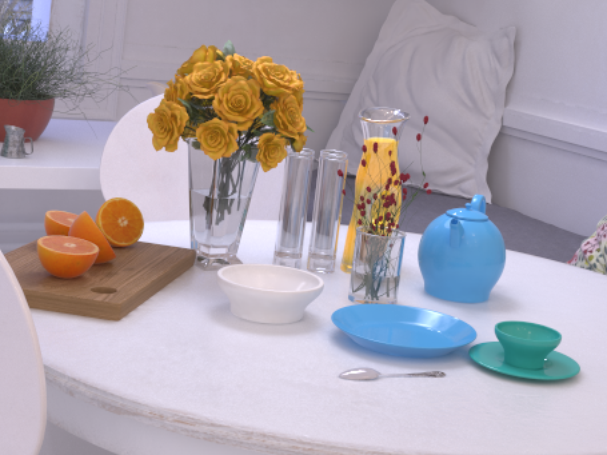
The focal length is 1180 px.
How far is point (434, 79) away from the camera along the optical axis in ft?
12.4

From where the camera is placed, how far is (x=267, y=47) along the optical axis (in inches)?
156

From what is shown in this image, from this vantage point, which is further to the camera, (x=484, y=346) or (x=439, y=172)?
(x=439, y=172)

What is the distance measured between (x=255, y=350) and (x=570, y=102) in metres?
2.18

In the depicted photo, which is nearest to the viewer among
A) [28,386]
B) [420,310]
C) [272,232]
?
[28,386]

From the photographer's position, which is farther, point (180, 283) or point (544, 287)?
point (544, 287)

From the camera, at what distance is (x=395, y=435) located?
1.26m

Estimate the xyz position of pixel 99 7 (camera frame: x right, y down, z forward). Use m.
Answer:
(-0.62, -0.67, 3.65)

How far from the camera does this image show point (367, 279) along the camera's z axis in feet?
5.72

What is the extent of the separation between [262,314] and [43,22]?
2317 mm

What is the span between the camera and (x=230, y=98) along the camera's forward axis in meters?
1.77

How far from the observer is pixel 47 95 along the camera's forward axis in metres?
2.95

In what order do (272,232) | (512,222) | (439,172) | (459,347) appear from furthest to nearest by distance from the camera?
1. (439,172)
2. (512,222)
3. (272,232)
4. (459,347)

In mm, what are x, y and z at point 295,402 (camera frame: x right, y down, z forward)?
(-7, 191, 1331)

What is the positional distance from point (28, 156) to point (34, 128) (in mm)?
187

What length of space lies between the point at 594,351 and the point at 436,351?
0.88 feet

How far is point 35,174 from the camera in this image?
263 cm

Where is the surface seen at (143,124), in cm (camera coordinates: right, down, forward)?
(-33, -22, 253)

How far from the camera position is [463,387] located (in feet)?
4.71

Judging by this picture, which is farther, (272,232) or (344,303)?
(272,232)

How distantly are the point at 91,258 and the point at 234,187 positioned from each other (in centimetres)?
30

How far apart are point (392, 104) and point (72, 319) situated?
2405mm

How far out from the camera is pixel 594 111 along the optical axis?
11.0ft
